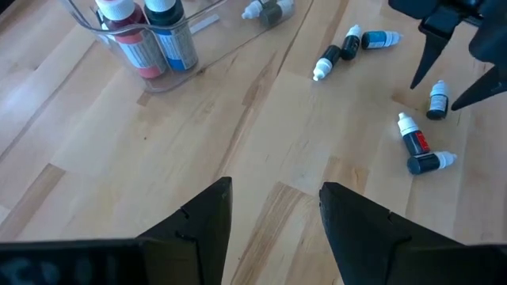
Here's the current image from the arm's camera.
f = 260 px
How far am I from the blue-capped bottle at (164,11), measured at the fingertips?
A. 32.7 inches B. 20.4 inches C. 12.7 inches D. 8.0 inches

D

Say whether the red-labelled bottle at (122,12) is left of the gripper.
A. Yes B. No

A

Is the dark bottle at (414,139) positioned less than 5 inches from the arm's fingertips?
A. No B. Yes

A

Question for the scene: gripper goes 3 inches ahead in its facing direction — is the red-labelled bottle at (122,12) still beyond it?
A. No B. Yes

B

vertical distance from gripper axis to the red-labelled bottle at (122,12) (end-effector frame)?
A. up: 3.5 inches B. down: 3.5 inches

A

